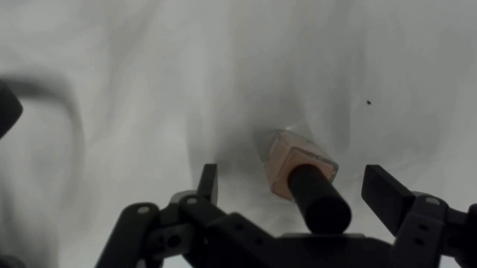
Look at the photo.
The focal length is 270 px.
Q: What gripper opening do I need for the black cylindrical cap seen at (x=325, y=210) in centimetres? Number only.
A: 1.6
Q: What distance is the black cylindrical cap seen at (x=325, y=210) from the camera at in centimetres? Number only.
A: 9.8
